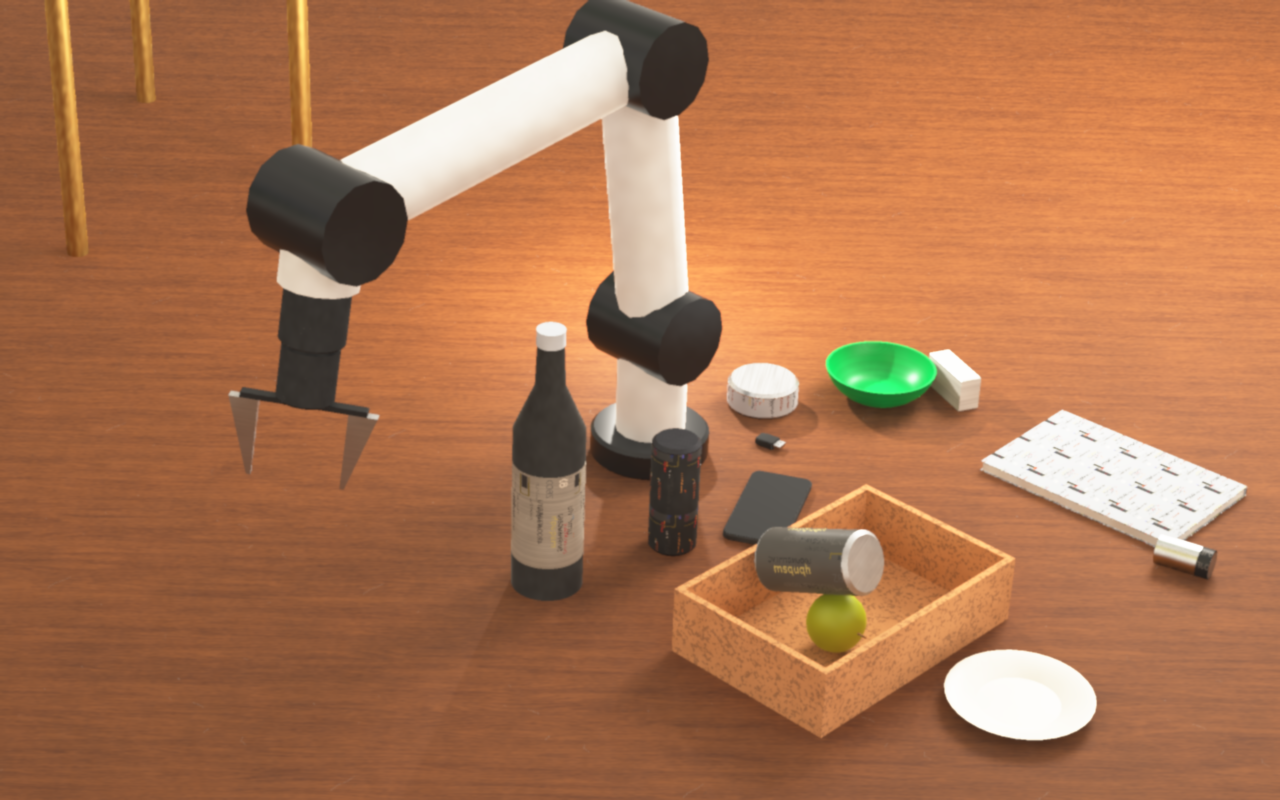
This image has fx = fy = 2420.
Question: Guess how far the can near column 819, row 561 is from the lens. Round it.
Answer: 2.4 m

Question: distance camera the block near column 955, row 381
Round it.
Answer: 2.9 m

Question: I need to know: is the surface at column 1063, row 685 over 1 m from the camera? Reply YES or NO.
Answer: YES

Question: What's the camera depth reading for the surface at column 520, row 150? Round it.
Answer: 2.4 m

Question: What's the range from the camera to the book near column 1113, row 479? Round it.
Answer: 2.8 m

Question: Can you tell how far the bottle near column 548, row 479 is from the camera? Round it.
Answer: 2.5 m

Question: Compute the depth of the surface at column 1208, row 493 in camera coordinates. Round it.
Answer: 2.7 m

